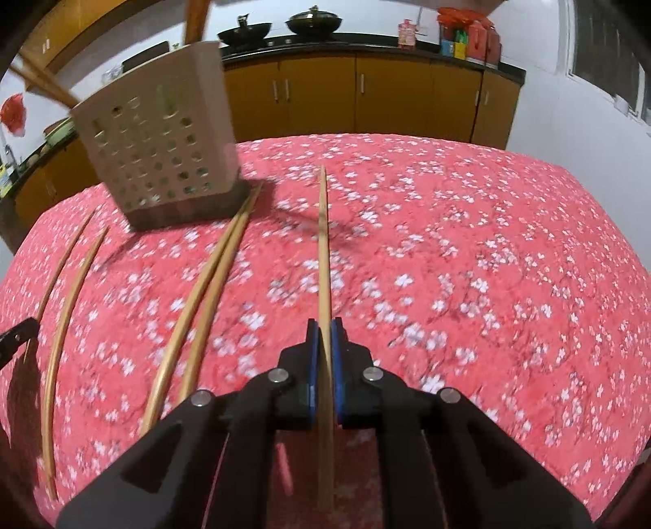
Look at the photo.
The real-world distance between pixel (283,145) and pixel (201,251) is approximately 186 mm.
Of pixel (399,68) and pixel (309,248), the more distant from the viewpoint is pixel (399,68).
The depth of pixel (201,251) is 173 mm.
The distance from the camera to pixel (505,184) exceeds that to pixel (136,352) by 120 mm.
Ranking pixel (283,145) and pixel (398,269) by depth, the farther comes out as pixel (283,145).
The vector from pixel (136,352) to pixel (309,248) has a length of 139 mm.
